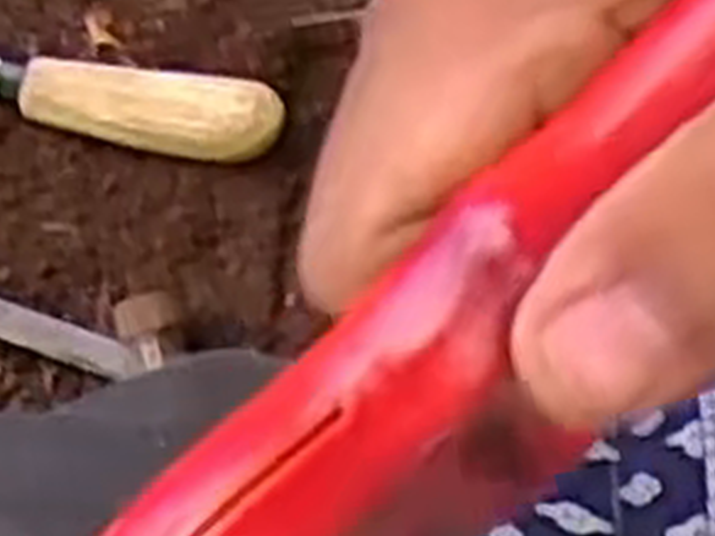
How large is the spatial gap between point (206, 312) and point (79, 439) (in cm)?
24.2

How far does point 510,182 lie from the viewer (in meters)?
0.216

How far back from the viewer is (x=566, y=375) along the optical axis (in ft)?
0.665

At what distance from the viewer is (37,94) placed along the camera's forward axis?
634 mm

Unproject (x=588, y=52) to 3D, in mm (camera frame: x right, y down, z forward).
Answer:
(28, -26, 223)

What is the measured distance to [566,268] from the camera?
0.204 m

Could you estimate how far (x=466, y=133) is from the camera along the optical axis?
0.717ft

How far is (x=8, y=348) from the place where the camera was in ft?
2.009

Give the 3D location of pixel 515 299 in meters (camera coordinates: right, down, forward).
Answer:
(0.018, 0.004, 0.212)

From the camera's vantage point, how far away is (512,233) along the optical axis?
214 millimetres

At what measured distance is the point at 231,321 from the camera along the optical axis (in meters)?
0.606

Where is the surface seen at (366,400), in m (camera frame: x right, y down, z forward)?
(0.001, 0.015, 0.209)

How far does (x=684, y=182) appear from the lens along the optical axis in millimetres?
204

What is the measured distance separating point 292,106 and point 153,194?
6.0 centimetres

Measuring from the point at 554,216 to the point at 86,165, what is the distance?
44.2 centimetres

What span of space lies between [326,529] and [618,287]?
0.043m
